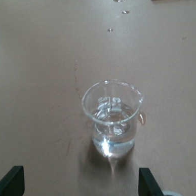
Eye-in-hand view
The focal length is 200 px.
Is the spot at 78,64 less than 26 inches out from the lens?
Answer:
Yes.
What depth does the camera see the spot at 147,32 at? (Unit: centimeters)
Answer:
About 33.0 centimeters from the camera.
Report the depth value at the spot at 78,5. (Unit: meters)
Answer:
About 0.430 meters.
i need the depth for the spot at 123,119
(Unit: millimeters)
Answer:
Estimated at 215 millimeters.
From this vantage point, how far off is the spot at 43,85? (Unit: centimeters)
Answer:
The camera is 26.6 centimeters from the spot at 43,85.
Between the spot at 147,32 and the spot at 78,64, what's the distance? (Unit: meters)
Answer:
Best guess: 0.133 meters.
